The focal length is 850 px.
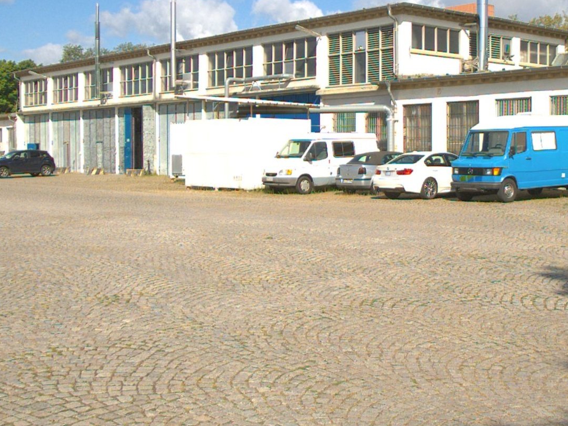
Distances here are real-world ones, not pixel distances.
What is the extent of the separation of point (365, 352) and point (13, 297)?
3955 millimetres

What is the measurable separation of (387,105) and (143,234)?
23045mm

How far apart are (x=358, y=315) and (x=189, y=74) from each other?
4166 centimetres

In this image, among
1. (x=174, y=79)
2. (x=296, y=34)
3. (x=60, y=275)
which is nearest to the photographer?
(x=60, y=275)

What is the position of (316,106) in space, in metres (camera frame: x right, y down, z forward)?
(1.32, -4.05, 33.79)

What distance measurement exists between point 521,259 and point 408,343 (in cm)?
542

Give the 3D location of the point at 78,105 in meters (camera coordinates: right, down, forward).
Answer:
(-14.17, -7.06, 59.54)

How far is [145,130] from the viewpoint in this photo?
51.4m

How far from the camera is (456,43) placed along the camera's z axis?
38095 millimetres

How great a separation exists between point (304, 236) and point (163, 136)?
124 feet

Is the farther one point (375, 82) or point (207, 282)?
point (375, 82)

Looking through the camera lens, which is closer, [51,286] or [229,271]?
[51,286]

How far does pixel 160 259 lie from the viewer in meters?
11.9

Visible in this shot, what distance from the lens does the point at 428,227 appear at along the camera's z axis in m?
16.4

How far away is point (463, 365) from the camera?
6503 millimetres

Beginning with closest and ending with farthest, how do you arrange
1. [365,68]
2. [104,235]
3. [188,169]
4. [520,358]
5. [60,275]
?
1. [520,358]
2. [60,275]
3. [104,235]
4. [188,169]
5. [365,68]

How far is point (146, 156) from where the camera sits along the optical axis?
169ft

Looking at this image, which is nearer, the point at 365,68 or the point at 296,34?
the point at 365,68

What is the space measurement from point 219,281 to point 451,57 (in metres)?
29.8

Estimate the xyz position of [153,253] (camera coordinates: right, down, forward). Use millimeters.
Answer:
(-1891, 558, 12602)

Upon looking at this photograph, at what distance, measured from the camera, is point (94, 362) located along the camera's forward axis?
6.55 meters

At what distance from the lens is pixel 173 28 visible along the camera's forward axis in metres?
48.2

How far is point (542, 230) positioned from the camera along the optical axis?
1603 cm
